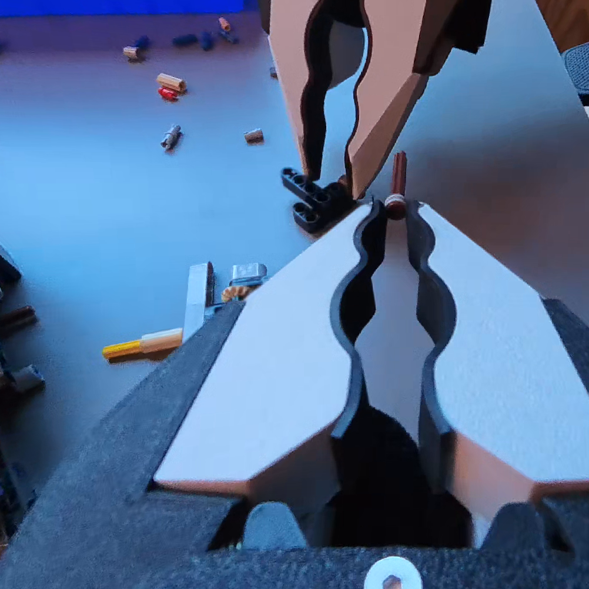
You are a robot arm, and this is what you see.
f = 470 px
Range to the point at x=352, y=514 in inches? Just the number. 6.3
The point at x=48, y=361 is how far from the camera in inches? Just the number. 8.4
From where this photo was taken, how far away is the point at x=50, y=350 in inches? Just the number. 8.5
Camera-wise, the point at x=86, y=220 or the point at x=230, y=320, which is closer? point at x=230, y=320
Quick one: depth of the point at x=529, y=345 in inches? Just the number. 3.1
Guess how far the point at x=458, y=380 is from the lens. Give it in inches. Just the number. 3.0
Based on this photo, what's the distance between the point at x=458, y=380 and the point at x=352, y=514 in inches? Just the number. 4.0
